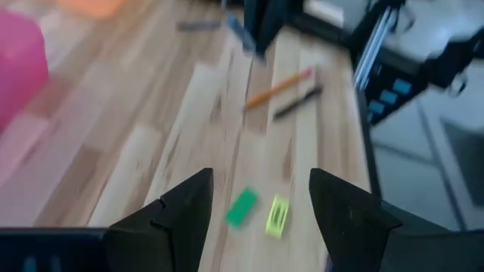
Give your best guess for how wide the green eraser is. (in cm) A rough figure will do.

2

